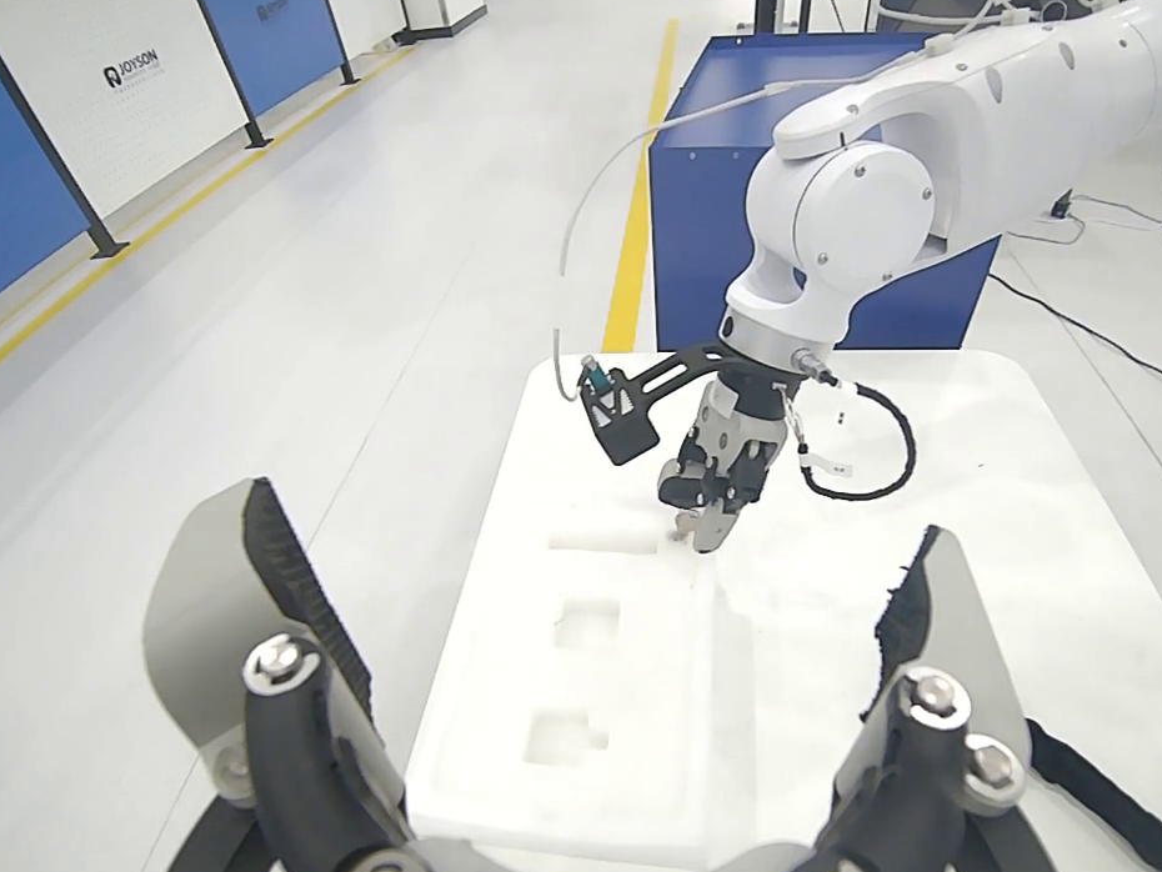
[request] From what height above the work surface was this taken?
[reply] ~17.4in
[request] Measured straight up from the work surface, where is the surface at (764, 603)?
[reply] ~0.0in
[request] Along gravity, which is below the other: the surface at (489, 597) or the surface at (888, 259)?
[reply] the surface at (489, 597)
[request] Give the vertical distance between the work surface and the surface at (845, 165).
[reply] ~13.0in
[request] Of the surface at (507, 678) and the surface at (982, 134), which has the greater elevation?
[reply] the surface at (982, 134)
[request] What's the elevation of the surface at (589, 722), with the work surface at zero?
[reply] ~1.2in
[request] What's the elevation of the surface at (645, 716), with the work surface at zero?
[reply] ~1.3in
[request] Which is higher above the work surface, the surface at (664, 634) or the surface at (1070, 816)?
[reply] the surface at (664, 634)
